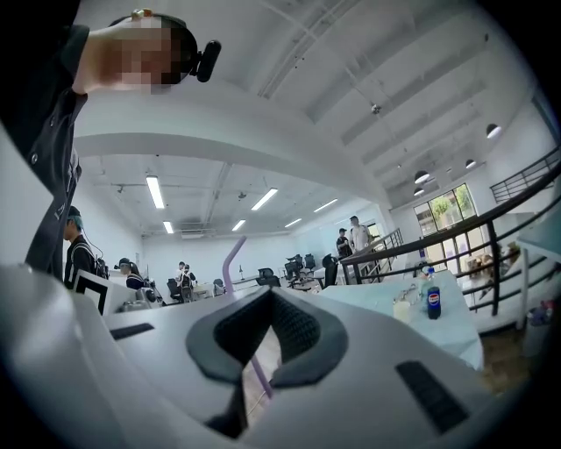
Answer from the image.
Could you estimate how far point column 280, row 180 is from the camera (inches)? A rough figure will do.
Roughly 168 inches.
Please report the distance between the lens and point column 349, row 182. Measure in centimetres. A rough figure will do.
Roughly 226 centimetres.
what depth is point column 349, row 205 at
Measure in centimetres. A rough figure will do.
Roughly 542 centimetres.
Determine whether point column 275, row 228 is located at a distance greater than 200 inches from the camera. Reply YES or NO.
YES.
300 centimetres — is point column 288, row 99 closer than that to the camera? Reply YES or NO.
YES.
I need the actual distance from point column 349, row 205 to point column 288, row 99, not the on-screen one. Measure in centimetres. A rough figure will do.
Roughly 490 centimetres.
